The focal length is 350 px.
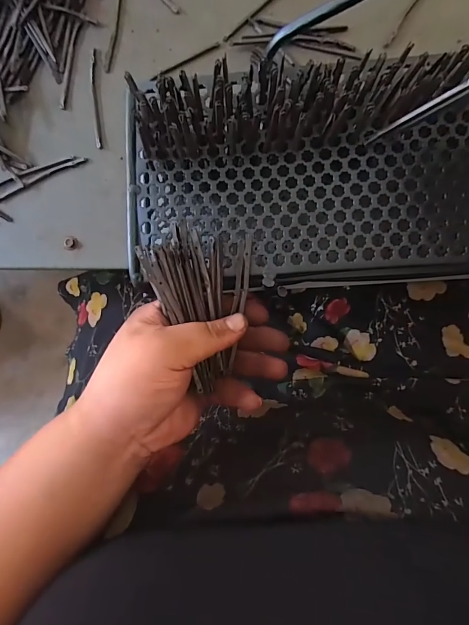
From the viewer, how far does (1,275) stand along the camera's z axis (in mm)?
853

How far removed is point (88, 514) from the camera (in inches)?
8.73

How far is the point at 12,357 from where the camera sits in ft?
2.834

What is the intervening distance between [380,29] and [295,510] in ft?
1.352

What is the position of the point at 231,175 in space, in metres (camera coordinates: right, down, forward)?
(-0.002, -0.096, 0.246)

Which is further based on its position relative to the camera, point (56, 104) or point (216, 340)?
point (56, 104)

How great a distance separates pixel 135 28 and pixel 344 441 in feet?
1.380

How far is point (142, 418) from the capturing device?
0.210m

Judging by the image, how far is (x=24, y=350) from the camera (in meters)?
0.869

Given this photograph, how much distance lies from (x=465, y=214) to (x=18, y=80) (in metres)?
0.425

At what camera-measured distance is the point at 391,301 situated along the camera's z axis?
1.142 feet

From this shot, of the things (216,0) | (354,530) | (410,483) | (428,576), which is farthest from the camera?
(216,0)

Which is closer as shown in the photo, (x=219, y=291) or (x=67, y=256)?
(x=219, y=291)

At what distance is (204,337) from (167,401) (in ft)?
0.144

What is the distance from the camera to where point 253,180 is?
245mm

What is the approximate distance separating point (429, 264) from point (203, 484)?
0.248 m

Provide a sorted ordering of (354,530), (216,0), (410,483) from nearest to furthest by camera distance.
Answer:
(354,530)
(410,483)
(216,0)

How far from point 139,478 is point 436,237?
11.98 inches

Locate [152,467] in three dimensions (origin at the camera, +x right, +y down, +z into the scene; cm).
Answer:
(-6.4, 12.1, 27.5)

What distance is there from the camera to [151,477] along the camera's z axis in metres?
0.270

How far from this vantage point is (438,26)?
1.070 ft

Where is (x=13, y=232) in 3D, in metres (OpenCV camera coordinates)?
(-0.217, -0.079, 0.347)
